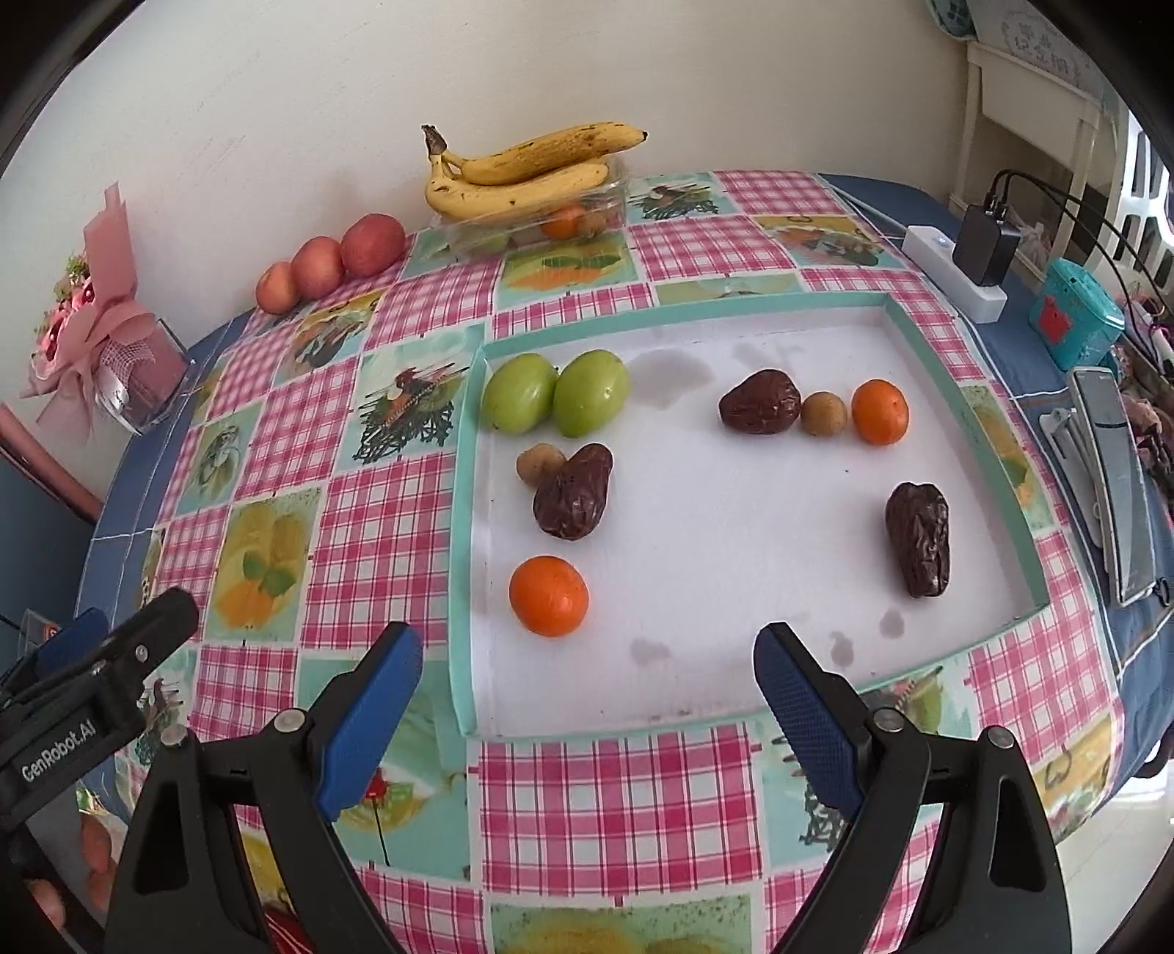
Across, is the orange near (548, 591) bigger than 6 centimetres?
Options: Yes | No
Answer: No
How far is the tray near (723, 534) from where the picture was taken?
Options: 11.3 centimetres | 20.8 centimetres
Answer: 20.8 centimetres
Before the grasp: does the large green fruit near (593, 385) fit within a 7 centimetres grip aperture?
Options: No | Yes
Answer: Yes
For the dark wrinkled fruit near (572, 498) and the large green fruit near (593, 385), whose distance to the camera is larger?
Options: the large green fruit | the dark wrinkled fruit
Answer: the large green fruit
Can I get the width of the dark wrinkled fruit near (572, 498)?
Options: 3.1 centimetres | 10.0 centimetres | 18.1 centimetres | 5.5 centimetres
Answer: 3.1 centimetres
